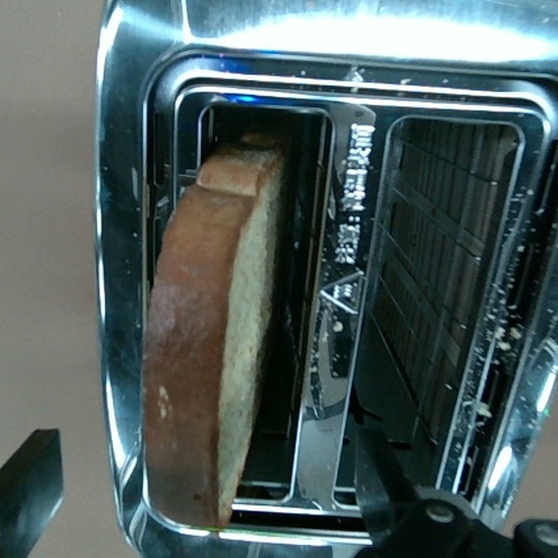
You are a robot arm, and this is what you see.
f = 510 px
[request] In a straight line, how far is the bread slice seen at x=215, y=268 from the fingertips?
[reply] 3.0 inches
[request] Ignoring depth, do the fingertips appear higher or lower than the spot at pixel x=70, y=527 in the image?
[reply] Higher
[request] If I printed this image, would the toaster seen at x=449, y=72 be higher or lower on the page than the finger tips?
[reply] Higher
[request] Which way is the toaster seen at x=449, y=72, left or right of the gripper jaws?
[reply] Right
